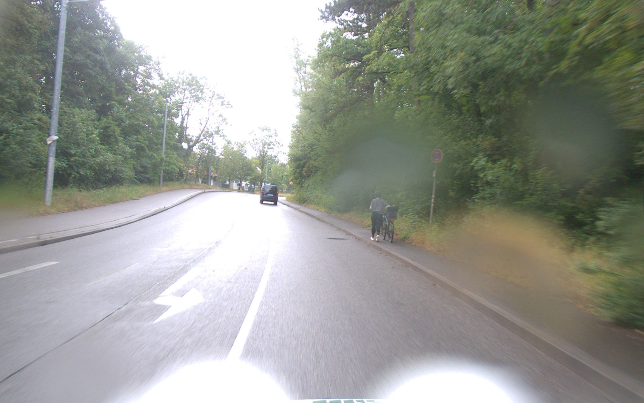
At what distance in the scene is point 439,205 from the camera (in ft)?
62.0

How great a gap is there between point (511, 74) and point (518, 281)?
6268 millimetres

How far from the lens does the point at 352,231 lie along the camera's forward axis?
2170 centimetres

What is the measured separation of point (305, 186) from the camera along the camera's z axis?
2239 inches

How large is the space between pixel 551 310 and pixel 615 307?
787 mm

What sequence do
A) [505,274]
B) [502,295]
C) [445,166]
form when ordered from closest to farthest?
[502,295] < [505,274] < [445,166]

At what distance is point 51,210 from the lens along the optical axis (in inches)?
878

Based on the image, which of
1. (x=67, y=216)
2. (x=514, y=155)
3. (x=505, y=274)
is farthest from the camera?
(x=67, y=216)

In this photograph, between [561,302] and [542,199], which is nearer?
[561,302]

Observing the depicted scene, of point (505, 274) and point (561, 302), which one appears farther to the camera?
point (505, 274)

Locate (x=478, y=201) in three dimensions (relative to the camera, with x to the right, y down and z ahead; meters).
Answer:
(4.90, 0.10, 17.54)

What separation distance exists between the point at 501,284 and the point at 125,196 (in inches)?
1226

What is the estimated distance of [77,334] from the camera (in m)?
5.96

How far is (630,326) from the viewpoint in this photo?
6204 millimetres

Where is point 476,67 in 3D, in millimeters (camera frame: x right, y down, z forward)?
(3476, -2909, 12634)

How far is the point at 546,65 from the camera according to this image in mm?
11891

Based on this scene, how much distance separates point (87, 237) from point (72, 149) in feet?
57.4

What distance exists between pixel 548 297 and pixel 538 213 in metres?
5.20

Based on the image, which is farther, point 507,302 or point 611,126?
point 611,126

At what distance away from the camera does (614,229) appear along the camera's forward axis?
20.7 feet

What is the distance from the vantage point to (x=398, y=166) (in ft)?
58.8

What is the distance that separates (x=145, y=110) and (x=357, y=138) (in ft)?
107

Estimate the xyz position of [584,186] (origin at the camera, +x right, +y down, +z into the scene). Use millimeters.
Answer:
(5589, -247, 11757)
